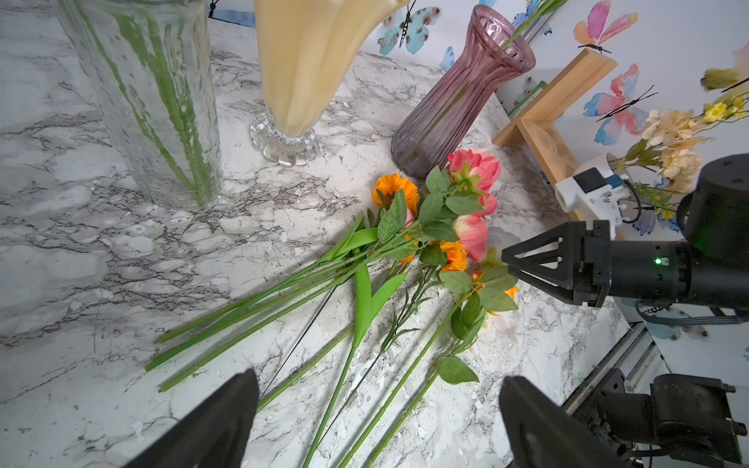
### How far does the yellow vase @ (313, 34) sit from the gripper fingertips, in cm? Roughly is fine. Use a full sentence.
Measured at the fingertips, my distance to the yellow vase @ (313, 34) is 24 cm.

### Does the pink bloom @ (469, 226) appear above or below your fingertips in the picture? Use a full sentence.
The pink bloom @ (469, 226) appears above the fingertips in the picture.

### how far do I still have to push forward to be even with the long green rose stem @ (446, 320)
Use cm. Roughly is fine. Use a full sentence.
In the pointing direction, the distance still to close between the jaws and the long green rose stem @ (446, 320) is 22 cm.

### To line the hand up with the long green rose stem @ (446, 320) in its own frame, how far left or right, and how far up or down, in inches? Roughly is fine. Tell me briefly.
It's 4 in to the right and 7 in down.

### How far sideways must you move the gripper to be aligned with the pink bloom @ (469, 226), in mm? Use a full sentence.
The side-to-side move that centers the gripper on the pink bloom @ (469, 226) is 128 mm to the right.

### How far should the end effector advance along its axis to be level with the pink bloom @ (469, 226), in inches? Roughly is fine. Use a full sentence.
The forward distance from the fingertips along the tool axis to the pink bloom @ (469, 226) is 11 in.

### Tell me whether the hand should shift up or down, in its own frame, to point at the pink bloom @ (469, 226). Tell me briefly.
Move the gripper down.

